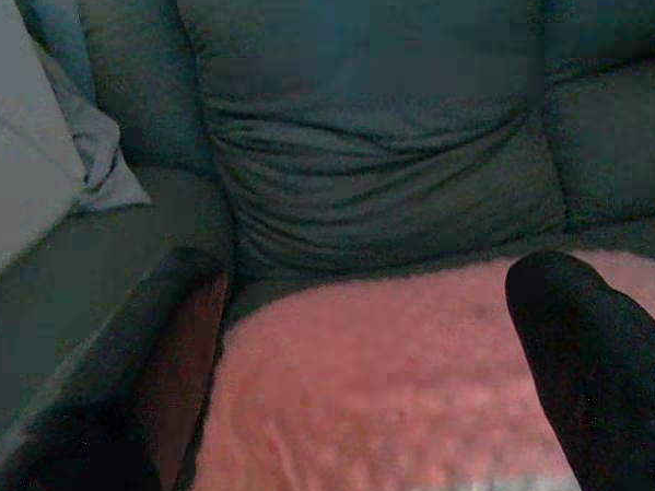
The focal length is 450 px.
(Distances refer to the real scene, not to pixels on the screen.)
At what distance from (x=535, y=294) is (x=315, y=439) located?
0.217m

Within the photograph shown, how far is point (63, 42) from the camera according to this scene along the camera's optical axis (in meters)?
0.591

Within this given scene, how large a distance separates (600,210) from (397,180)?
30.4cm

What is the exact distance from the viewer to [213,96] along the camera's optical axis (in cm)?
57.6

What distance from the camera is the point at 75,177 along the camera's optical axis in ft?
1.760

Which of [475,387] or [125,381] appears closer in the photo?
[125,381]

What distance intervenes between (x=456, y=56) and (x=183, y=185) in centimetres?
40.5

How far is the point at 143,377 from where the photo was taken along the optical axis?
0.063 m

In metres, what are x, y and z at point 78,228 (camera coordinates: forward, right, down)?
(0.483, -0.268, -0.019)

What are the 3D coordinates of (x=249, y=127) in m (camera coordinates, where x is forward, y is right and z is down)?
(0.579, -0.100, -0.153)

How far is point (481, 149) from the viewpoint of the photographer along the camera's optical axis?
611 millimetres

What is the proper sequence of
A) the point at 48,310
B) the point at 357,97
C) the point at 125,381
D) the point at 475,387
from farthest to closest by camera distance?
the point at 357,97
the point at 48,310
the point at 475,387
the point at 125,381

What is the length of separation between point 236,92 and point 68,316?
0.339m

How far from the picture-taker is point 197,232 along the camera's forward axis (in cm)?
56.8

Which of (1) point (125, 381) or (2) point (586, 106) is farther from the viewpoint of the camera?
(2) point (586, 106)

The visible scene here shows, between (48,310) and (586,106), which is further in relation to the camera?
(586,106)

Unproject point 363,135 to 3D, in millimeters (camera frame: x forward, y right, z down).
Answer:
(579, 47, -143)

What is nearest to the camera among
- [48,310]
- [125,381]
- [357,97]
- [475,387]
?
[125,381]

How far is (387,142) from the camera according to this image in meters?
0.581

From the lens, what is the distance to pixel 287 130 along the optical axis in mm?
574

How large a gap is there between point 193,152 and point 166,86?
89mm

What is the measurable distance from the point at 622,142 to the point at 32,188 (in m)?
0.748

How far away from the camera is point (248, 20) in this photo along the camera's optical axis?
0.543m
